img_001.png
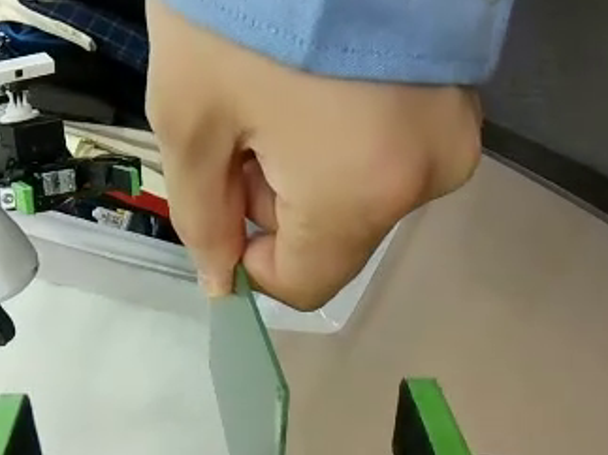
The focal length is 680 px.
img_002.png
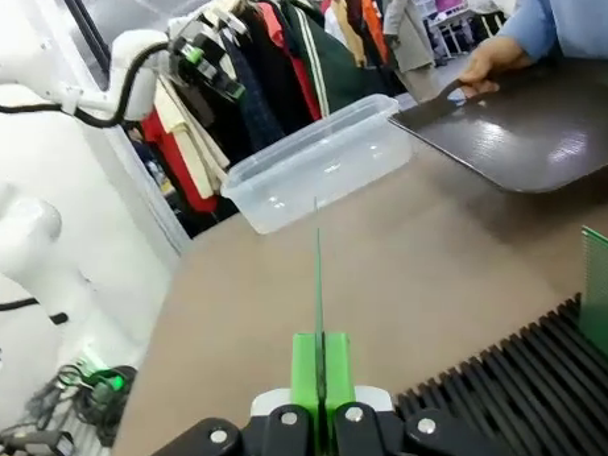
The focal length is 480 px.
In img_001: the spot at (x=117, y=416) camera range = 1.9 metres
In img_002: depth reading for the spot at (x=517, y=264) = 0.4 metres
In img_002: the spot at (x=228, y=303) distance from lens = 0.6 metres
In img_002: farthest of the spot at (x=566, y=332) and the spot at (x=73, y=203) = The spot at (x=73, y=203)
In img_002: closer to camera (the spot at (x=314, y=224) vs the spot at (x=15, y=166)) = The spot at (x=314, y=224)
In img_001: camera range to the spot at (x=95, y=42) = 1.6 metres
